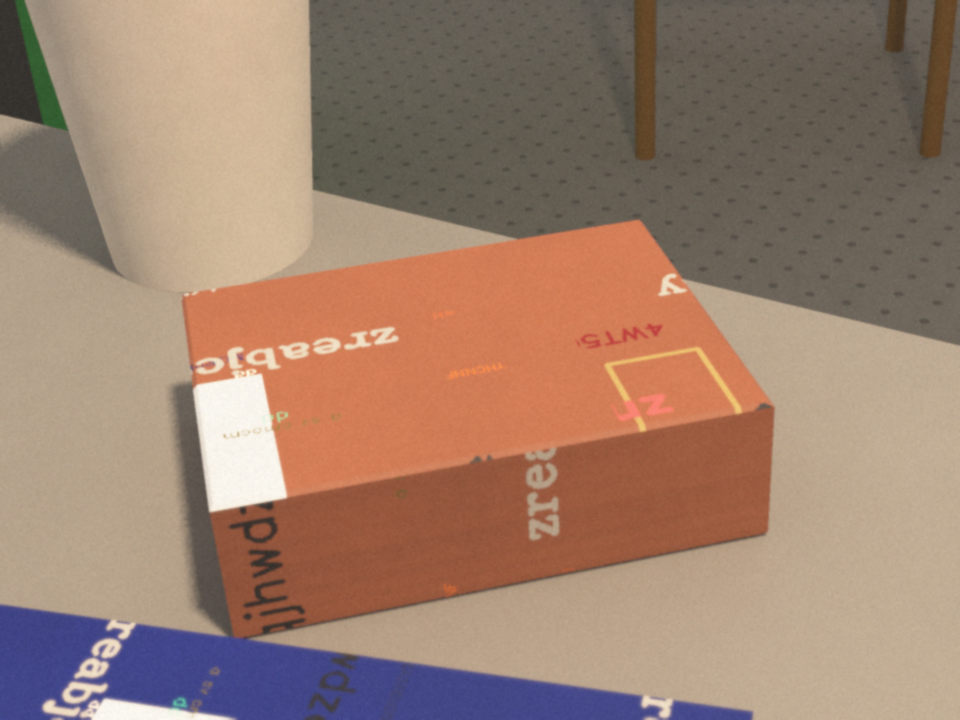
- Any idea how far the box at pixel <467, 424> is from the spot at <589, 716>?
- 71 mm
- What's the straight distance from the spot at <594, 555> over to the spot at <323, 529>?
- 48 mm
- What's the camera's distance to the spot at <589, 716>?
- 193 mm
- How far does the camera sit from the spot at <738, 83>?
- 2284 mm
